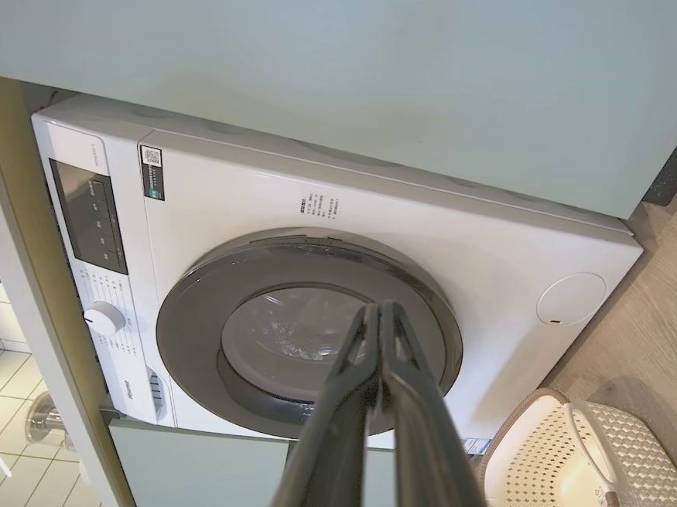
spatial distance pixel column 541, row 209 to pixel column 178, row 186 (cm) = 48
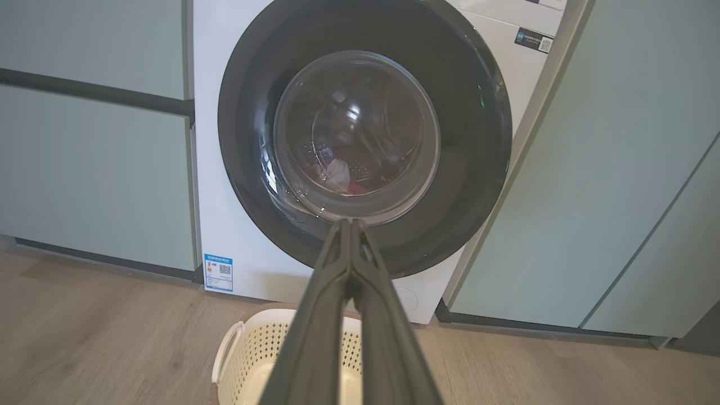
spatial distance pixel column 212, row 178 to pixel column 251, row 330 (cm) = 32
